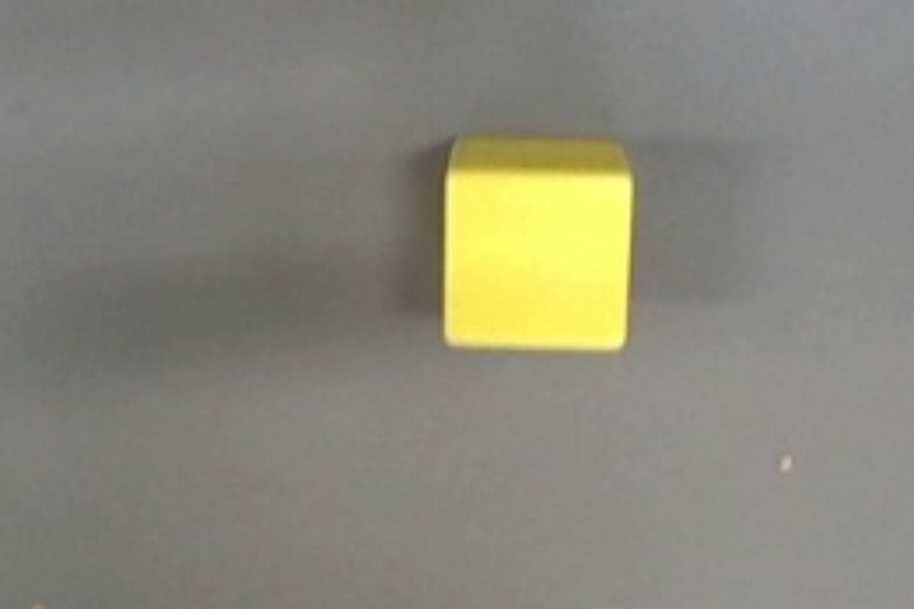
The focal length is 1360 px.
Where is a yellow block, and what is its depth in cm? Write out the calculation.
Position in the image: (537, 204)
Edges: (539, 141), (539, 348)
Size in the image = 348 − 141 = 207 px
True size ≈ 5.8 cm
Depth = focal length × true size ÷ size in the image = 1360 × 5.8 ÷ 207 = 38.1 cm
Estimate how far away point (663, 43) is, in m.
0.401
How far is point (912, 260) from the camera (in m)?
0.413
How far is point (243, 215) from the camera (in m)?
0.413
